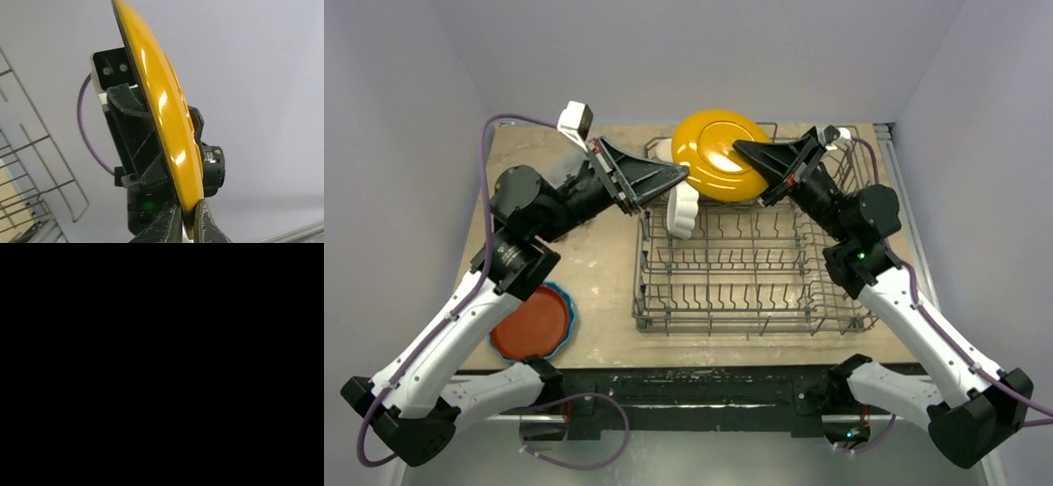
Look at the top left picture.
Q1. what sideways move puts the gripper in line with the yellow plate @ x=167, y=115?
A1. Left: 0.4 inches

Q2. Estimate depth: the yellow plate @ x=167, y=115.
A2. Roughly 5.4 inches

